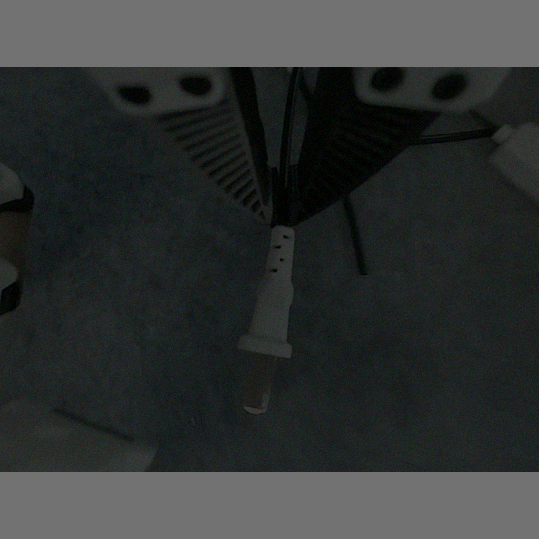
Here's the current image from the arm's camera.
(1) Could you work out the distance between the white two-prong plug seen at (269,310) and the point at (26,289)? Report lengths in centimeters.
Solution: 13.2 cm
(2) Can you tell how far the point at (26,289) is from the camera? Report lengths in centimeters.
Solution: 18.5 cm
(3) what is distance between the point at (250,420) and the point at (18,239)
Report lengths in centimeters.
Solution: 14.6 cm
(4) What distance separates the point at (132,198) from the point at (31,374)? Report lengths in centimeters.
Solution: 9.8 cm
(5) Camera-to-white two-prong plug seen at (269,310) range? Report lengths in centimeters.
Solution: 12.5 cm
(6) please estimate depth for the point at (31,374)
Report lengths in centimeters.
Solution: 17.9 cm
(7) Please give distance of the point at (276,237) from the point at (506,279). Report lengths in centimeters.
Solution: 17.8 cm
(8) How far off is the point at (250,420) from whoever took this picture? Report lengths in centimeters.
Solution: 19.5 cm
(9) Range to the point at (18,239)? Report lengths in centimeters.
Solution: 18.8 cm
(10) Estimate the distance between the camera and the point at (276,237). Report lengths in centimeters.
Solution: 13.4 cm
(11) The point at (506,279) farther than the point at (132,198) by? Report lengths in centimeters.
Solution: 3.5 cm
